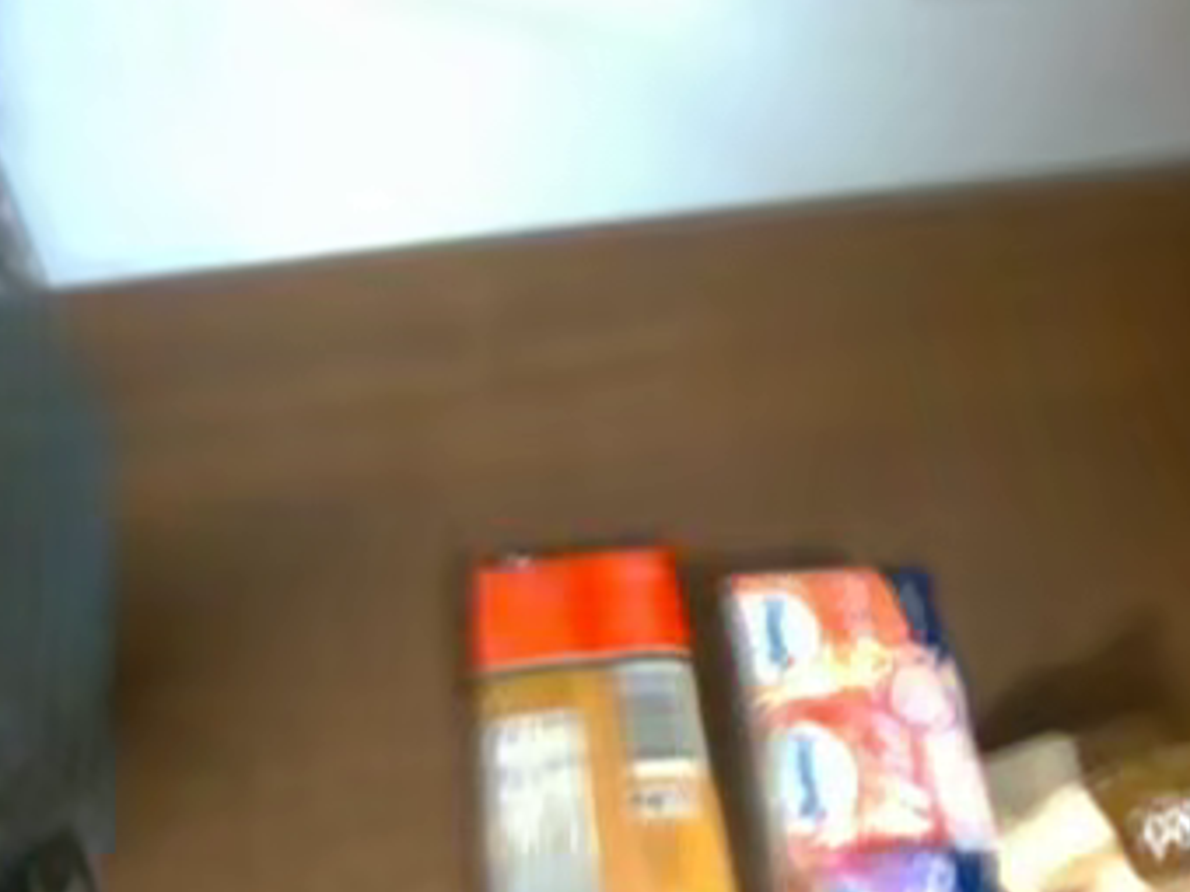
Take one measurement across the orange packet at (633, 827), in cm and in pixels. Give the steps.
True span ~ 8.4 cm
Endpoints: (480, 835), (721, 824)
Apparent span = sqrt((721 - 480)**2 + (835 - 824)**2) = 241 px
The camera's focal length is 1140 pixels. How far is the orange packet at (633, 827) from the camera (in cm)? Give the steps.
Depth = focal length * true span / apparent span = 1140 * 8.4 / 241 = 39.7 cm
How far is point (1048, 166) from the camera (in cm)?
64.2
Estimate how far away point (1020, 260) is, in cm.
60.4
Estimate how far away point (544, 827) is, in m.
0.388
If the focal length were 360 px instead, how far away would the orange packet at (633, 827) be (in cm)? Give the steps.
Depth = focal length * true span / apparent span = 360 * 8.4 / 241 = 12.5 cm
